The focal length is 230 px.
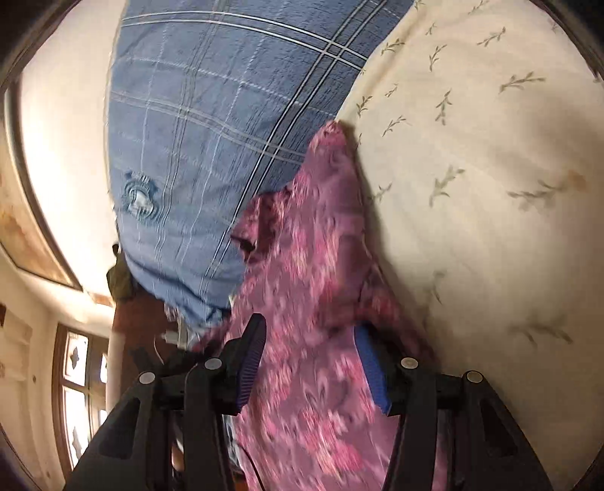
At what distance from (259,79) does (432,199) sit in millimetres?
234

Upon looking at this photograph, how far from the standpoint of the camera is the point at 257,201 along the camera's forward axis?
333mm

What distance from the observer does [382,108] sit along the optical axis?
157mm

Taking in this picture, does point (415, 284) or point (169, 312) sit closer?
point (415, 284)

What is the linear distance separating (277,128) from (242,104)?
5.6 cm

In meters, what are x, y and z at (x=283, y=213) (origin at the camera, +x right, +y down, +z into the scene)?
(-0.031, -0.060, 0.314)

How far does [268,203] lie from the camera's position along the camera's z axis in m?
0.32

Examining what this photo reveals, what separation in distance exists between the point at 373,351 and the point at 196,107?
0.34 meters

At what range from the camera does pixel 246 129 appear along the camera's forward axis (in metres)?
0.26

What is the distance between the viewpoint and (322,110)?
22.8cm

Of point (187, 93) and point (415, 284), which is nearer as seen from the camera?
point (415, 284)

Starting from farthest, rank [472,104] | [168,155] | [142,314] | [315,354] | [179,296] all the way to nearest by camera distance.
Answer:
[142,314]
[179,296]
[168,155]
[315,354]
[472,104]

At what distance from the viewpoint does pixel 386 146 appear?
143mm

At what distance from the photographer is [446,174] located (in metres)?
0.09

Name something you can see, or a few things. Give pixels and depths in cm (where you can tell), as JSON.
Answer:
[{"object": "cream sheet", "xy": [491, 170], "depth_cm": 6.7}, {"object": "shirt", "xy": [313, 264]}]

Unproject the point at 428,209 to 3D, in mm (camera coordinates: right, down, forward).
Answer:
(60, -24, 100)

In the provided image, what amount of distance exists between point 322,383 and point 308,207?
0.15 m

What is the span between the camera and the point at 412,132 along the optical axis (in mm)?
117
